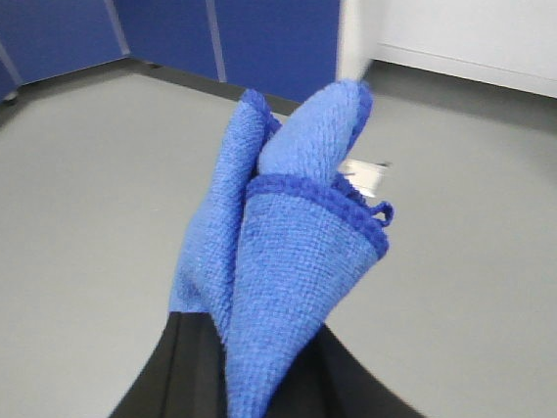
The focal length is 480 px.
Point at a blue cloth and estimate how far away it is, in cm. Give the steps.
Position in the image: (312, 238)
Edge pixels: (236, 265), (354, 285)
Apparent size = √((354 - 236)² + (285 - 265)²) = 120 px
Actual size ≈ 2.8 cm
Depth = focal length · actual size / apparent size = 480 · 2.8 / 120 = 11.2 cm
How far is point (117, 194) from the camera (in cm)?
146.2
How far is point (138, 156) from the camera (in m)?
1.564
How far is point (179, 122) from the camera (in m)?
1.647
